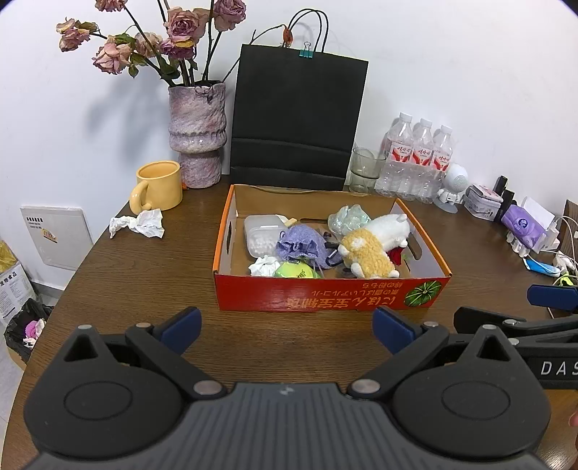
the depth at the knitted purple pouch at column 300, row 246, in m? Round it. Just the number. 0.36
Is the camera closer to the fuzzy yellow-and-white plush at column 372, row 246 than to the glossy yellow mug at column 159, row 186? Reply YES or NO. YES
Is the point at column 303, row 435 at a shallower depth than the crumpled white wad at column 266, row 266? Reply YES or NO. YES
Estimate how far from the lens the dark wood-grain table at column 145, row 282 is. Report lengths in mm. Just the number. 362
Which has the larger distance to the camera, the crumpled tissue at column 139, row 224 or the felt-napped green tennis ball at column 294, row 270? crumpled tissue
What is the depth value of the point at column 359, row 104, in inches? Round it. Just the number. 19
